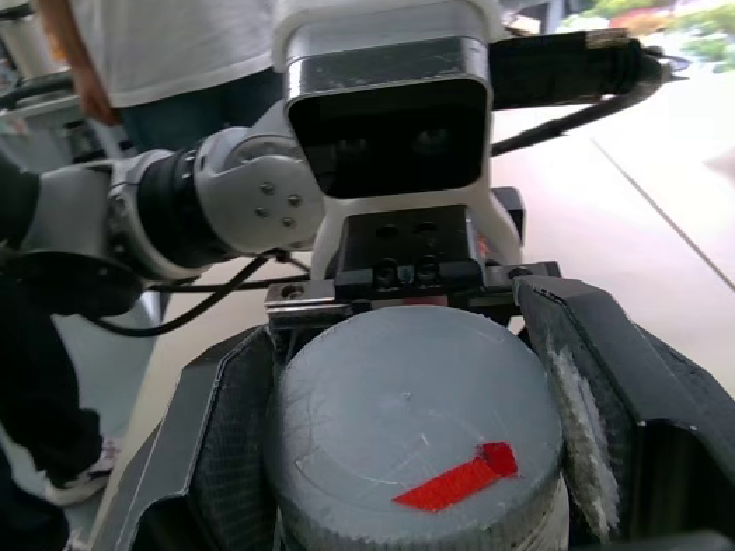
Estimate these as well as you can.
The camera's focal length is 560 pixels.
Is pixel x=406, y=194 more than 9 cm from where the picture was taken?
yes
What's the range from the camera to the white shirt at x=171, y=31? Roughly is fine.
The depth is 93 cm.
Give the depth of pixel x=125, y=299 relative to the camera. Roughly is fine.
About 28 cm from the camera.
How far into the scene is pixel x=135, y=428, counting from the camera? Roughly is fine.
The camera is 31 cm from pixel x=135, y=428.
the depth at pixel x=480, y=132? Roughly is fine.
I'd say 12 cm.
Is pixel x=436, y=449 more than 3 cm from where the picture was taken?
yes
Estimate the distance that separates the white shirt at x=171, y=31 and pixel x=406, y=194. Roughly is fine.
Approximately 95 cm.
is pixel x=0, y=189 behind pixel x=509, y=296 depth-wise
yes
